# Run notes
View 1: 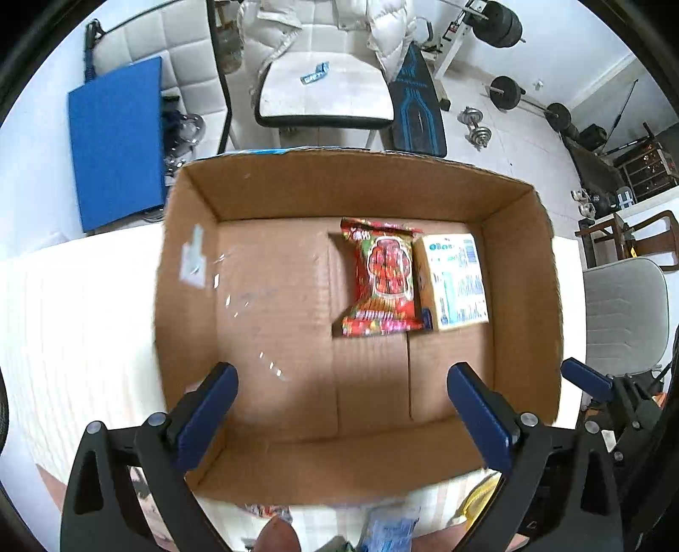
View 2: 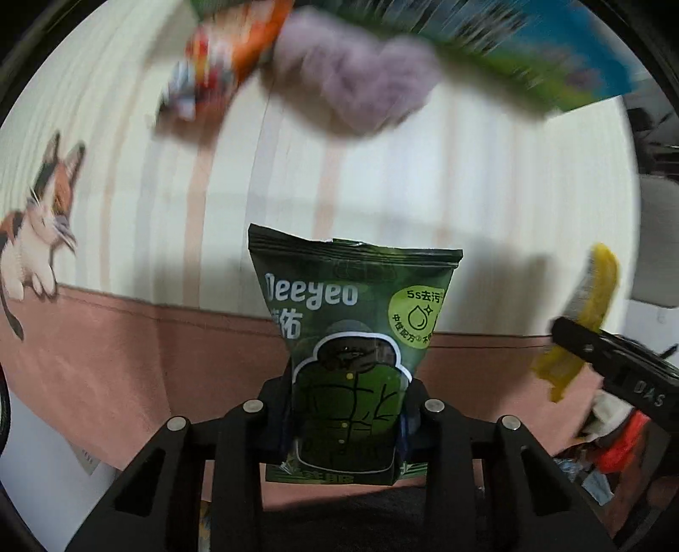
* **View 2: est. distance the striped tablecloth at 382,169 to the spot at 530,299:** 154 mm
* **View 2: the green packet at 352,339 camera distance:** 75 mm
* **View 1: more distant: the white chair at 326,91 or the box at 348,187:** the white chair
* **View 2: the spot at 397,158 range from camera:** 138 mm
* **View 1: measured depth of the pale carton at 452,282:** 232 mm
